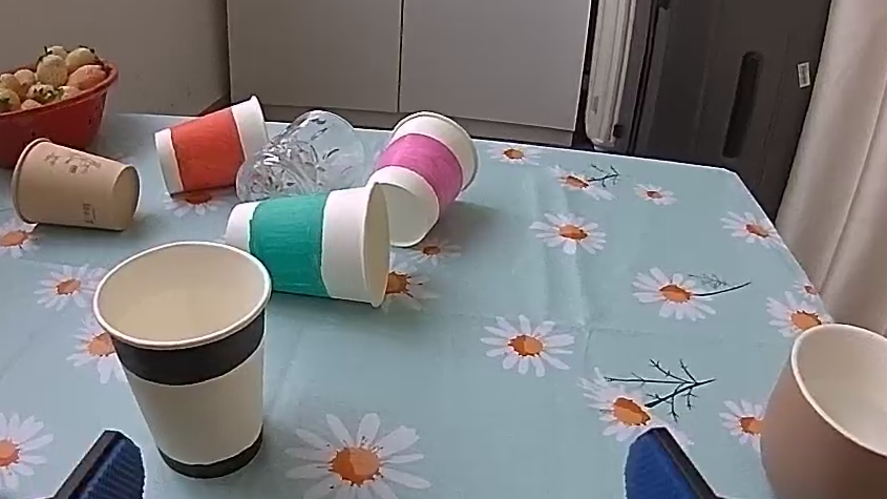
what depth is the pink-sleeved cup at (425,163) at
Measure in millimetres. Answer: Somewhere near 457 millimetres.
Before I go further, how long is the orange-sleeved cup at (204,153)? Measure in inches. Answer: around 3.6 inches
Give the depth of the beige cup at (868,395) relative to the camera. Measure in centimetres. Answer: It's roughly 27.1 centimetres from the lens.
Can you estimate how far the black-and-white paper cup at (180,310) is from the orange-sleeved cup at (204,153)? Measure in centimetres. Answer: It comes to 25.8 centimetres.
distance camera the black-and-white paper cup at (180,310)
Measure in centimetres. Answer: Maybe 27.9 centimetres.
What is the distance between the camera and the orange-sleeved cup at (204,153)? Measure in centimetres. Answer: Looks like 50.6 centimetres.
